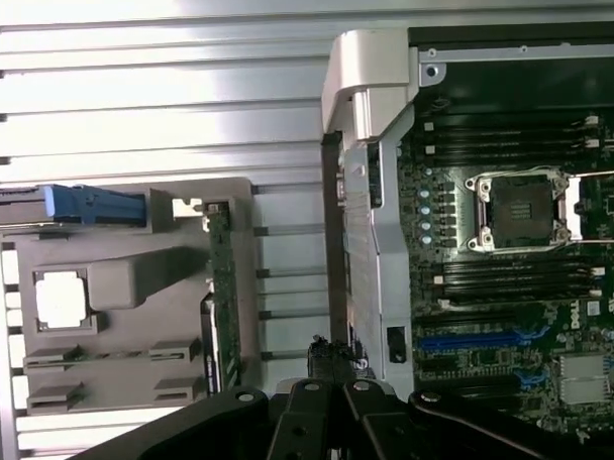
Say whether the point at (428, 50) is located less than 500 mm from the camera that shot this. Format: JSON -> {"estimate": true}
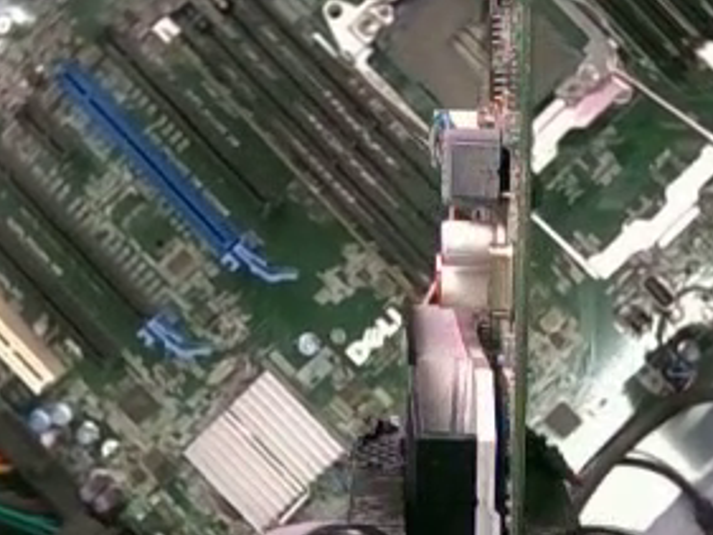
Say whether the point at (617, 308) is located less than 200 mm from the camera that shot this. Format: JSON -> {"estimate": false}
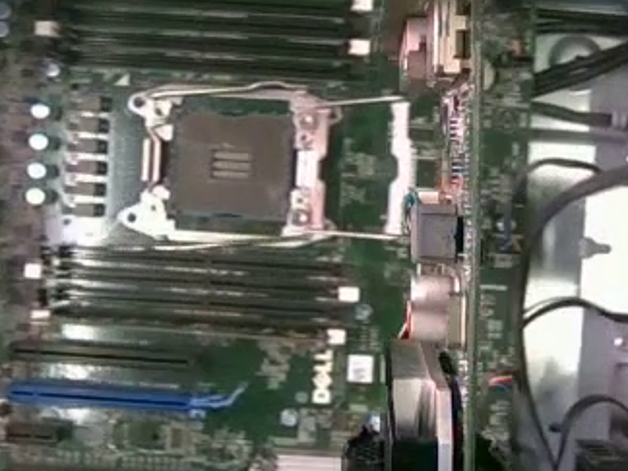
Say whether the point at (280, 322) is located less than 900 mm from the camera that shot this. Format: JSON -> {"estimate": true}
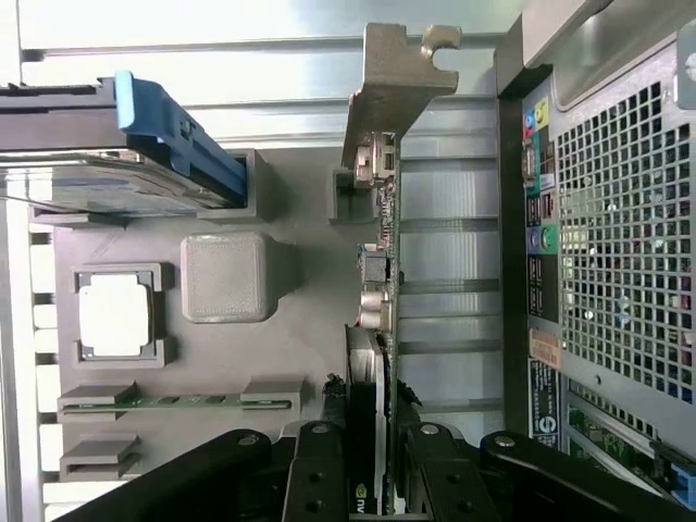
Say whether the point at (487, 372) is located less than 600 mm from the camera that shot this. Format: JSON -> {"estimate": true}
